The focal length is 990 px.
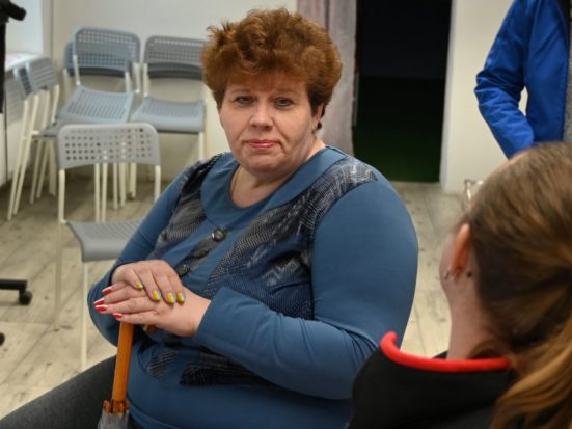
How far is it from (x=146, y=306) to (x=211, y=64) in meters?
0.50

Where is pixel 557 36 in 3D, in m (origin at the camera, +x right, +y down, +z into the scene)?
(0.69, -0.45, 2.52)

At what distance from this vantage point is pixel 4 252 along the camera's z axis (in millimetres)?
4988

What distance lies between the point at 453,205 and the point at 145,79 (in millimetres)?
2062

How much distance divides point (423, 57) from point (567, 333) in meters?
9.54

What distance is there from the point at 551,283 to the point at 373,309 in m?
0.69

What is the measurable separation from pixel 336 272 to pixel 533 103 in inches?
42.7

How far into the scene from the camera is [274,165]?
1.90m

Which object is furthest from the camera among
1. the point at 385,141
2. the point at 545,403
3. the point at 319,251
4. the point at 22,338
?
the point at 385,141

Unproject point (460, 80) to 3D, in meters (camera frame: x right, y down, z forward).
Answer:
(1.08, -0.83, 6.17)

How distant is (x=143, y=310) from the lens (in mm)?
1747

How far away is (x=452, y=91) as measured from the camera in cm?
619

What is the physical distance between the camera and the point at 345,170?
1.85 metres

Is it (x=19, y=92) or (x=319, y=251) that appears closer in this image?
(x=319, y=251)

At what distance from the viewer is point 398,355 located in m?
1.15

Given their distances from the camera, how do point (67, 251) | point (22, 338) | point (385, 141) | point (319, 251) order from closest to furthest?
point (319, 251) < point (22, 338) < point (67, 251) < point (385, 141)

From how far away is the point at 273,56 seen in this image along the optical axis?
72.9 inches

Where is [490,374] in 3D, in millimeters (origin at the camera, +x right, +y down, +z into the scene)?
(233, 182, 1132)

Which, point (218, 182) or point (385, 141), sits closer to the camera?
point (218, 182)

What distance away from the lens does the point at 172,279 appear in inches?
69.9

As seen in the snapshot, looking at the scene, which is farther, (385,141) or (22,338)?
(385,141)

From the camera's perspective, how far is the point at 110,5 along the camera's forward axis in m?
6.29

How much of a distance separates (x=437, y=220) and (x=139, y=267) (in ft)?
13.4
